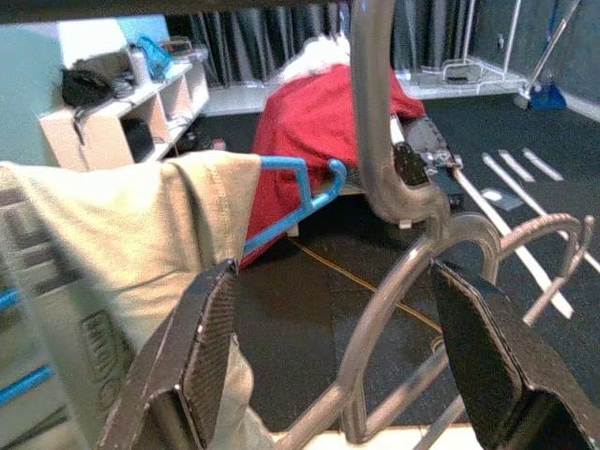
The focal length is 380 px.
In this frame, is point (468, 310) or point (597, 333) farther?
point (597, 333)

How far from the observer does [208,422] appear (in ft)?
0.257

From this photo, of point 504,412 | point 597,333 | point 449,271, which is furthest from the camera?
point 597,333

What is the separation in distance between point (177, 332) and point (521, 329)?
7.0cm

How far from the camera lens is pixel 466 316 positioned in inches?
3.47

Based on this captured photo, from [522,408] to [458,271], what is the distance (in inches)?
1.43

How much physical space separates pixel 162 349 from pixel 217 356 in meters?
0.016

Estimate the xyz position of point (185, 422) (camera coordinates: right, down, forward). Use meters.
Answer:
(-0.021, 0.037, 0.070)

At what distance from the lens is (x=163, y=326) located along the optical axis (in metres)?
0.079

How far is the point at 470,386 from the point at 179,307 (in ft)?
0.225

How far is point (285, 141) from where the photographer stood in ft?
3.830

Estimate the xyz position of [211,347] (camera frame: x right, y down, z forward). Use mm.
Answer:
(-19, 27, 82)

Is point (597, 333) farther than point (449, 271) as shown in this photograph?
Yes

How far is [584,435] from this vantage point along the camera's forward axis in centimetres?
6.2

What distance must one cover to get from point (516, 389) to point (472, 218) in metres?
0.138

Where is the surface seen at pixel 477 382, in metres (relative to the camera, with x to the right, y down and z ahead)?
(0.039, 0.035, 0.083)

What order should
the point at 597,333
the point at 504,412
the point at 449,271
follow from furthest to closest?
the point at 597,333 → the point at 449,271 → the point at 504,412

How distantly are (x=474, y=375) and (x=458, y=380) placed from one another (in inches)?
0.43

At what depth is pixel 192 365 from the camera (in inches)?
2.79

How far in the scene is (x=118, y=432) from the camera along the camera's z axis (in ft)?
0.210

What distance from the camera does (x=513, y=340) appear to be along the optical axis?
0.243 ft

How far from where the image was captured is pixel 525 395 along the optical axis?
2.62 inches

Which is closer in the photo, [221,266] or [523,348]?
[523,348]
